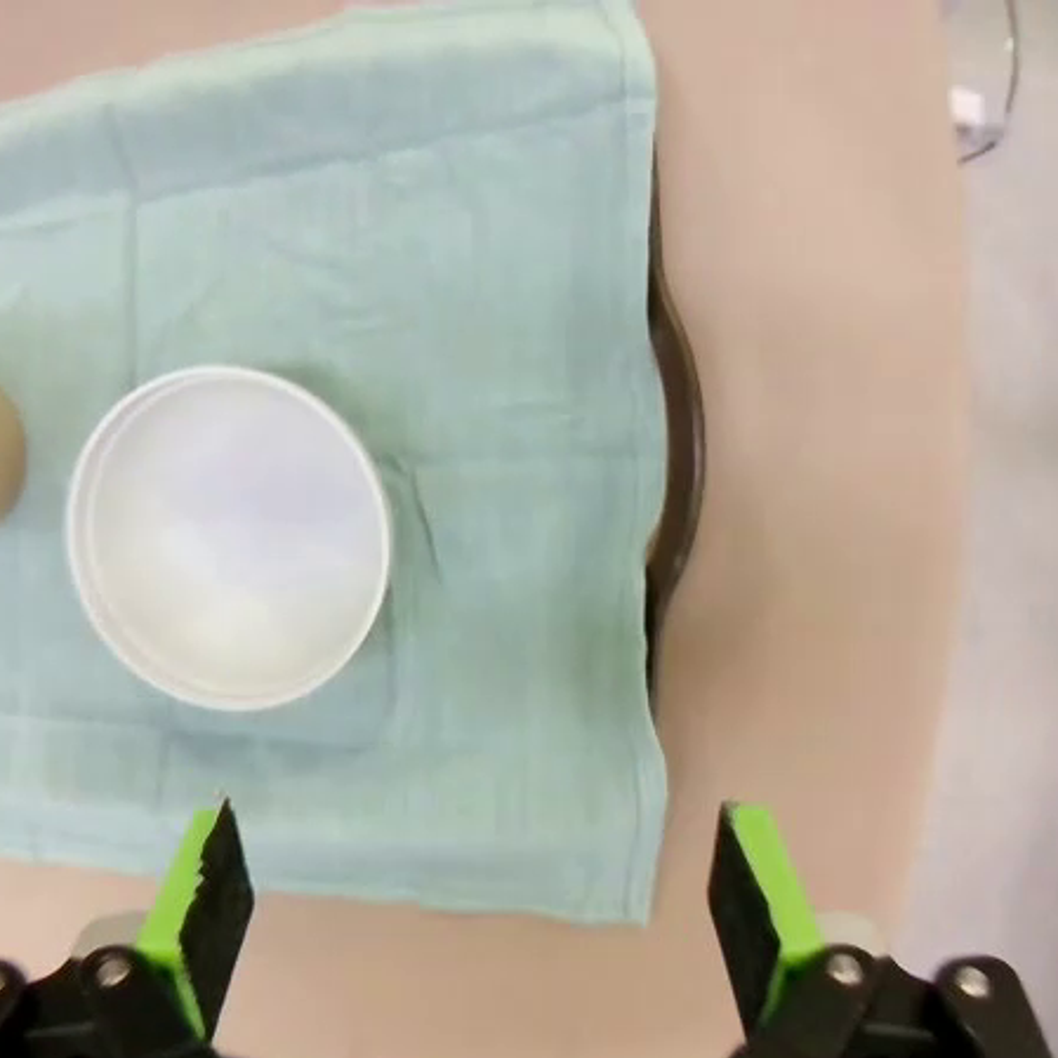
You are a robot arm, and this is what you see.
open gripper how much for the white bowl? (in centimeters) Tell me briefly. The white bowl measures 11.7 cm across.
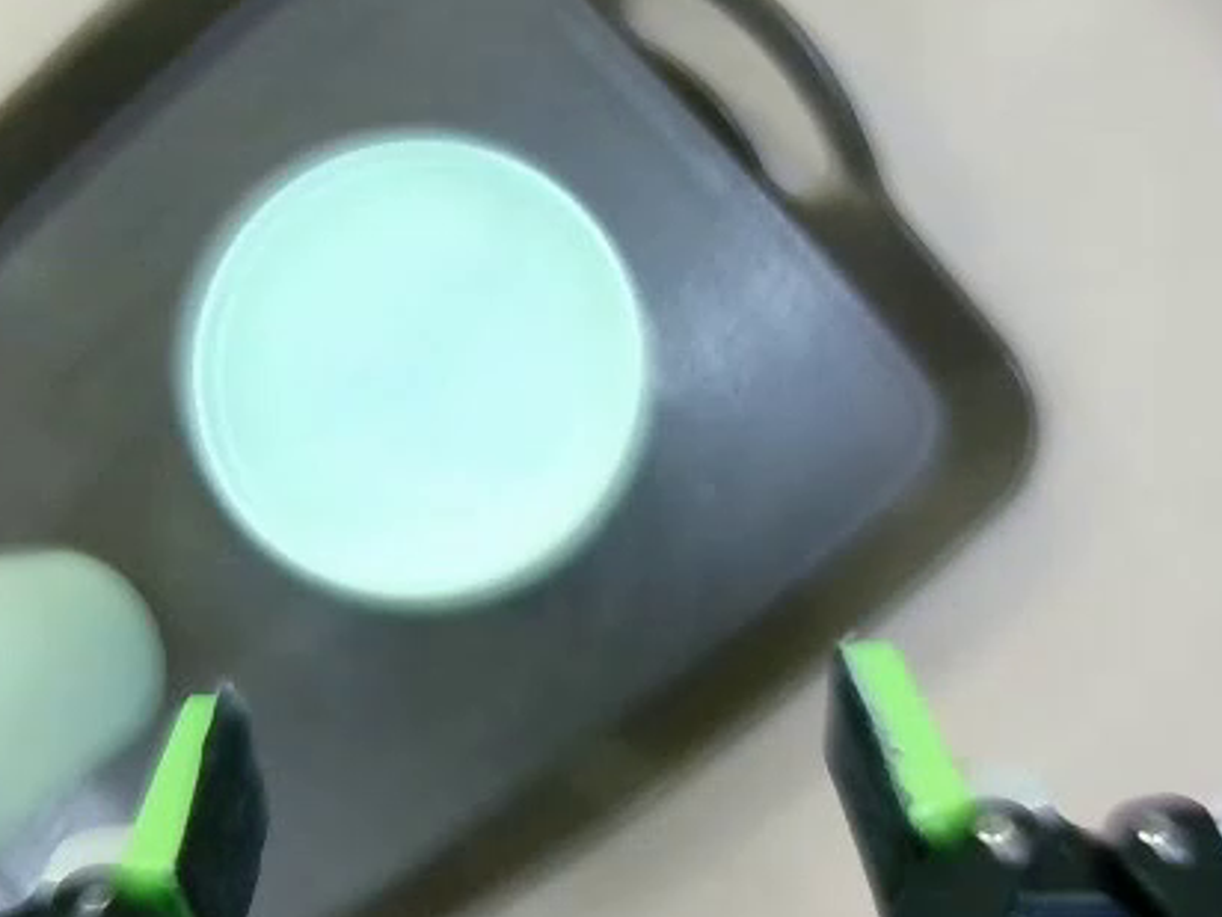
open gripper how much for the pale green bowl? (in centimeters) Tell me briefly. The pale green bowl measures 11.4 cm across.
